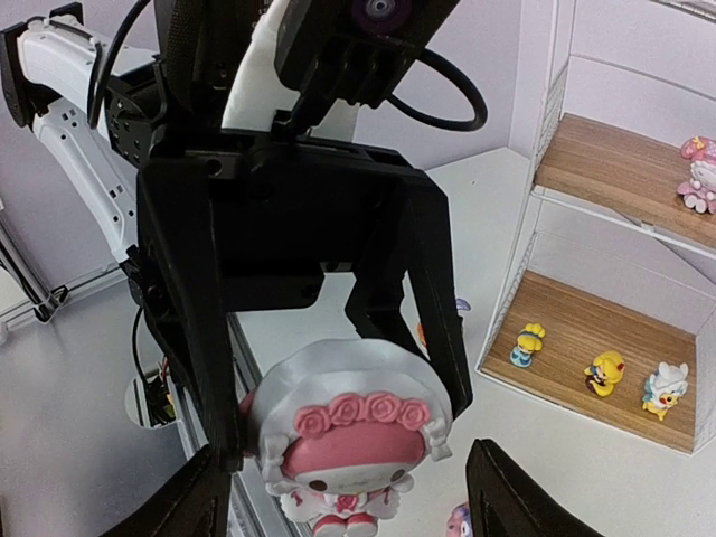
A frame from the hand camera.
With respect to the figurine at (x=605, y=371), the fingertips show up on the left side of the frame.
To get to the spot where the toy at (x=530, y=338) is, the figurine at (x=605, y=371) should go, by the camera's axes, 76 mm to the left, 34 mm up and 43 mm forward.
